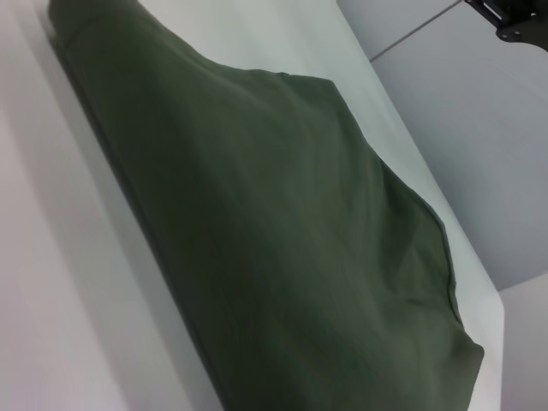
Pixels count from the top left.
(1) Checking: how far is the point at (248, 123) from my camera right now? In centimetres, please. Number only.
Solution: 21.9
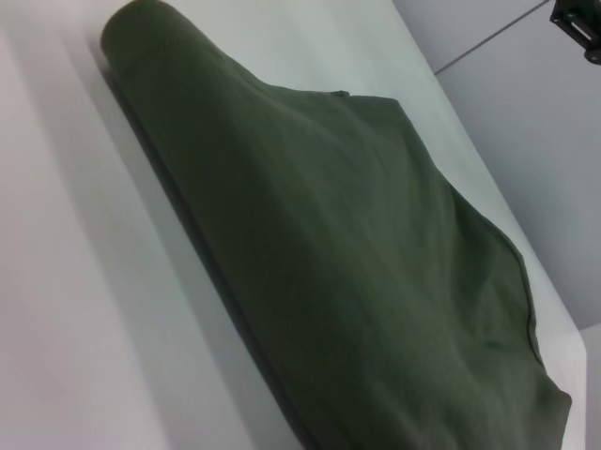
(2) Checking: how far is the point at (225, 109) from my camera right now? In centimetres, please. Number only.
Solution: 19.6
